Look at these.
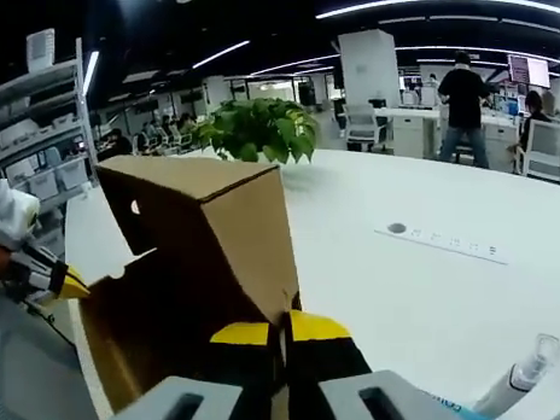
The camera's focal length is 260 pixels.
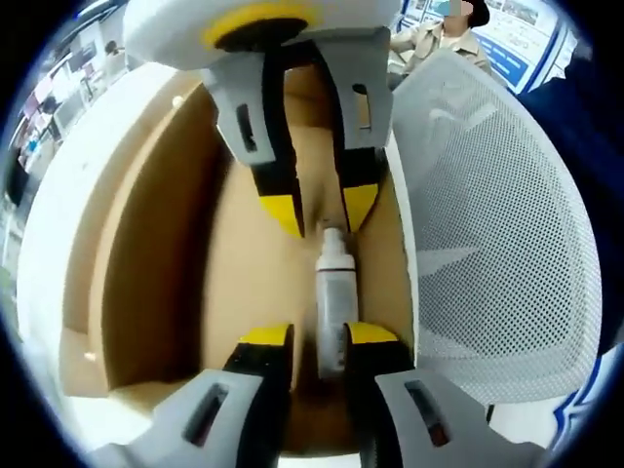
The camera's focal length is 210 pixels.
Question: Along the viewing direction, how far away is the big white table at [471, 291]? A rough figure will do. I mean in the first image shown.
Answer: 12 inches

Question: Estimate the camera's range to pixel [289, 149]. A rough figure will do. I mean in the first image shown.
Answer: 29 inches

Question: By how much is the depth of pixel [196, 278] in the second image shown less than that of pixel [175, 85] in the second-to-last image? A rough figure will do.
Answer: 214 inches

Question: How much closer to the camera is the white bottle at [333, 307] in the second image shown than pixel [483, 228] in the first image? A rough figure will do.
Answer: 12 inches

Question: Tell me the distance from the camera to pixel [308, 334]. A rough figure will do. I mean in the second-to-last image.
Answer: 3 inches

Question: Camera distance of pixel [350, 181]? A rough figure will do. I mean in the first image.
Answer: 31 inches

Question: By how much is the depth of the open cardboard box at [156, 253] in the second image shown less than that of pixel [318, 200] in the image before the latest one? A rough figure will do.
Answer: 22 inches

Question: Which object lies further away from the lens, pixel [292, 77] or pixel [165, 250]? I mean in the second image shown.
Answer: Pixel [292, 77]

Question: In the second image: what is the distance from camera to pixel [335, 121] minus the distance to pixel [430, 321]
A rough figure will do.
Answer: -3 inches

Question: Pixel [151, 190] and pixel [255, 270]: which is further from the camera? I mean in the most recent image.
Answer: Pixel [255, 270]

